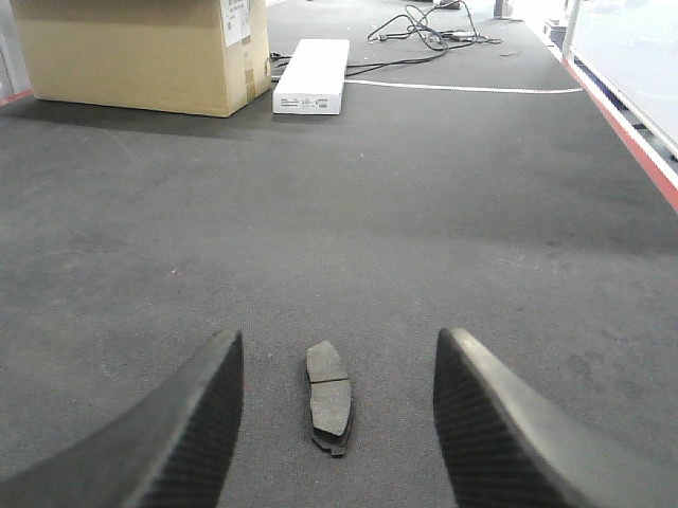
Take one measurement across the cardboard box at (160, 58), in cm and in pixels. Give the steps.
Real size ≈ 49.5 cm
Edges: (25, 58), (267, 58)
Apparent size = 267 - 25 = 242 px
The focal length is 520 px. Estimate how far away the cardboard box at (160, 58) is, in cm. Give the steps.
Distance = focal length · real size / apparent size = 520 · 49.5 / 242 = 106.4 cm
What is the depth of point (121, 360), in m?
0.46
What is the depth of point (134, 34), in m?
1.00
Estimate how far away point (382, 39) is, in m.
1.77
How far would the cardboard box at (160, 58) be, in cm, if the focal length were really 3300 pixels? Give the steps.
Distance = focal length · real size / apparent size = 3300 · 49.5 / 242 = 675.0 cm
